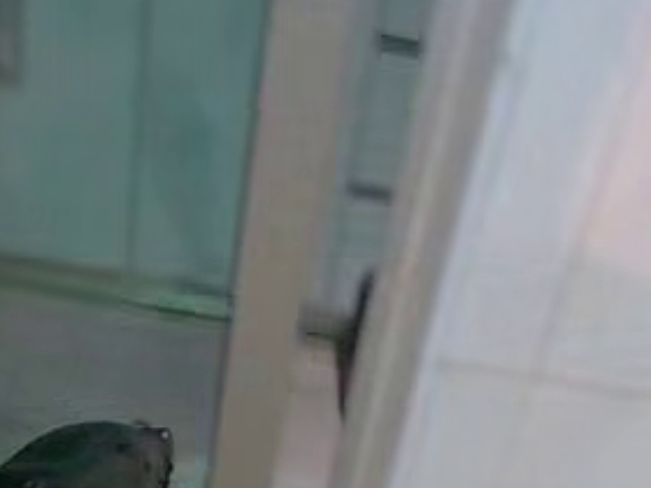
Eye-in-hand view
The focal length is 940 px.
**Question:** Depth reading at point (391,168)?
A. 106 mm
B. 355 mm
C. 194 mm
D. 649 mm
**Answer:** D.

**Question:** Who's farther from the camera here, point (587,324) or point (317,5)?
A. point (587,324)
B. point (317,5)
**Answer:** B.

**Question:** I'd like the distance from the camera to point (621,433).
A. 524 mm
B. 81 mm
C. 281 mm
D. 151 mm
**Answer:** A.

